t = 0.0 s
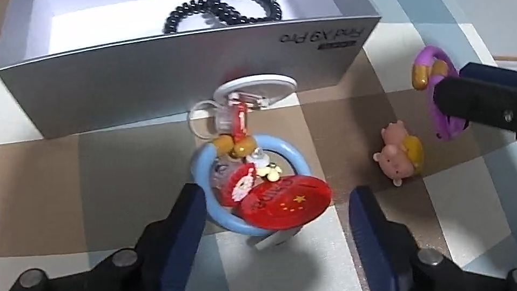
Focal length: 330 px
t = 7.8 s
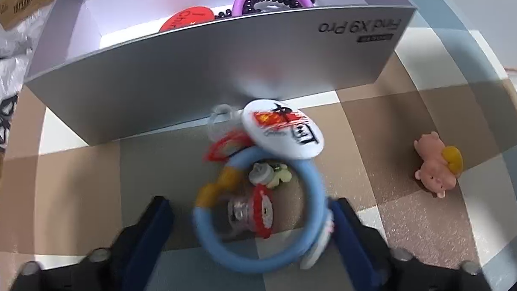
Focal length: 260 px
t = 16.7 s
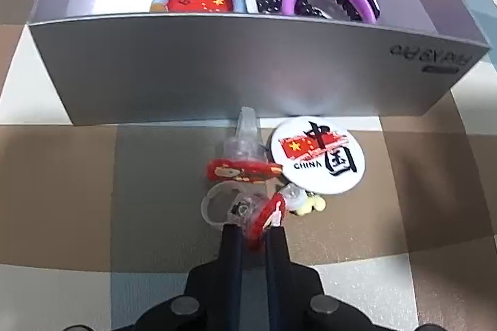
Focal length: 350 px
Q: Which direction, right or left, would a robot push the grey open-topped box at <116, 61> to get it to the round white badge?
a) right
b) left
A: a
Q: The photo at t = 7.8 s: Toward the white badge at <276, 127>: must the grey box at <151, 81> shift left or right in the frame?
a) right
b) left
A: a
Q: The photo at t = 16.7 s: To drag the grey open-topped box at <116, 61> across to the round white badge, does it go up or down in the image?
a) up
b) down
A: b
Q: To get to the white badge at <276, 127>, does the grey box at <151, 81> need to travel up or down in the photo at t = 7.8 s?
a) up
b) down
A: b
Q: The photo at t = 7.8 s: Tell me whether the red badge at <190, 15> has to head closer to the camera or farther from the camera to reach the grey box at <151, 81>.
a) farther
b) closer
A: b
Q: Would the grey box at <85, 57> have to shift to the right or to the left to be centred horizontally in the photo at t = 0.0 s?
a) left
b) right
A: b
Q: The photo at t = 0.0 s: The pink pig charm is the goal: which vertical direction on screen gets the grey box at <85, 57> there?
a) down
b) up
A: a
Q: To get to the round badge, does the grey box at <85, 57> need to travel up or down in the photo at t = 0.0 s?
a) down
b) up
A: a
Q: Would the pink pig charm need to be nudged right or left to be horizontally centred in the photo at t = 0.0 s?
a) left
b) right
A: a
